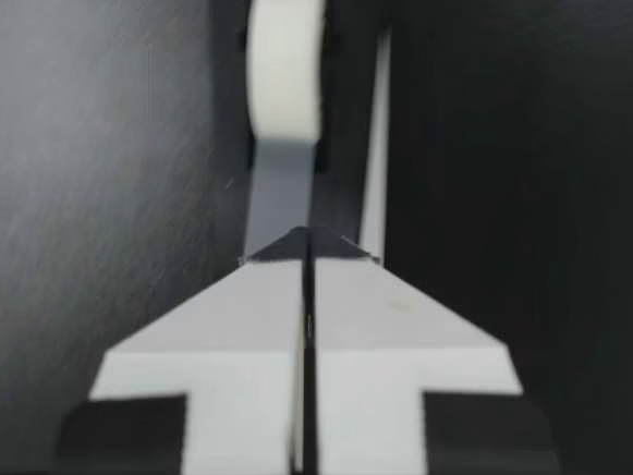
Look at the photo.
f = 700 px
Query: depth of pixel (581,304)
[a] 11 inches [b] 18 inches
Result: [a]
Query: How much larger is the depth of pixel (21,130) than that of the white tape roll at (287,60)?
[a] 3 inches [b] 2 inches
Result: [a]
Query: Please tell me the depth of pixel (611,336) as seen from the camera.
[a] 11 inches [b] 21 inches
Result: [a]
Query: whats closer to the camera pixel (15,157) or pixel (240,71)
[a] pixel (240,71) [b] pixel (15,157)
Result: [a]
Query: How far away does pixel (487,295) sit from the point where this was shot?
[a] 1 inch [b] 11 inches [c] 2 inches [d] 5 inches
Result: [b]
